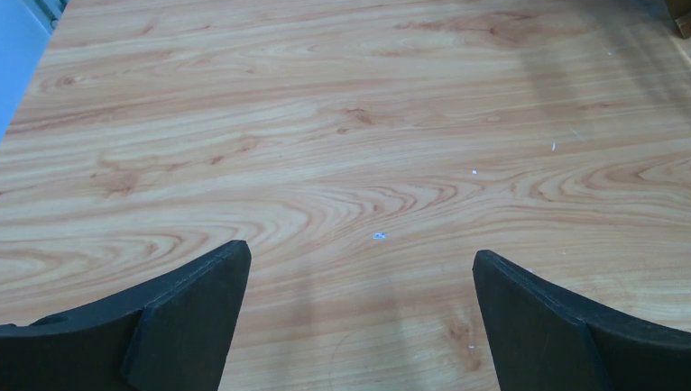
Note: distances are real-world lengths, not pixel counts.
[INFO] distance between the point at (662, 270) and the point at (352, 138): 0.22 m
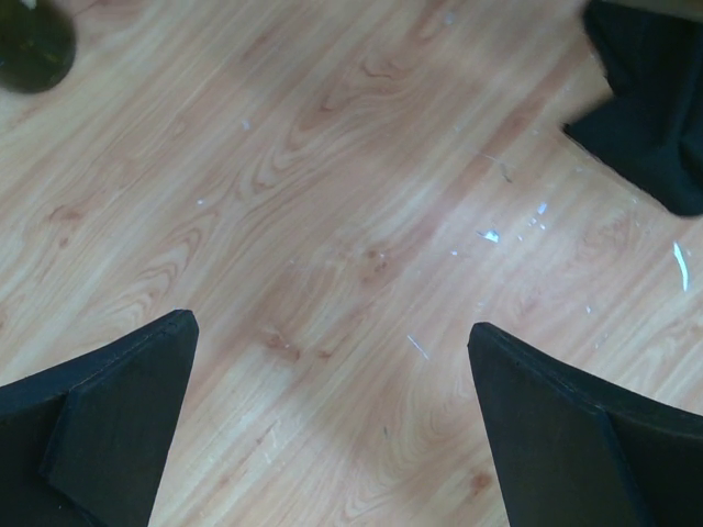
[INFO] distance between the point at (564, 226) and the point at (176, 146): 0.28 m
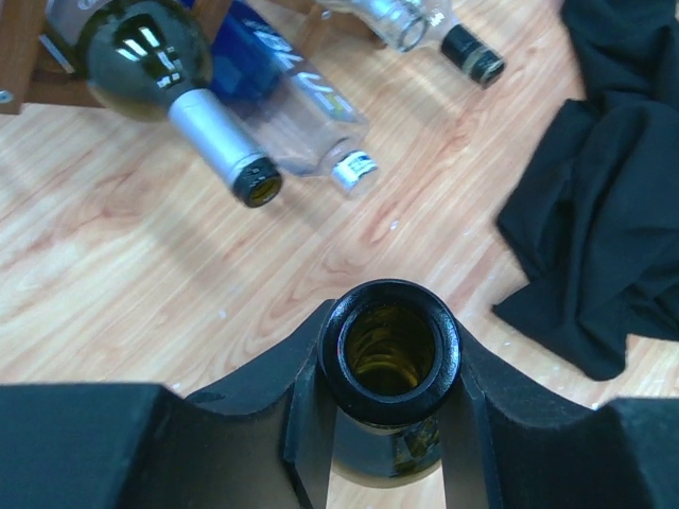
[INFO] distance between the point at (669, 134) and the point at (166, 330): 0.43 m
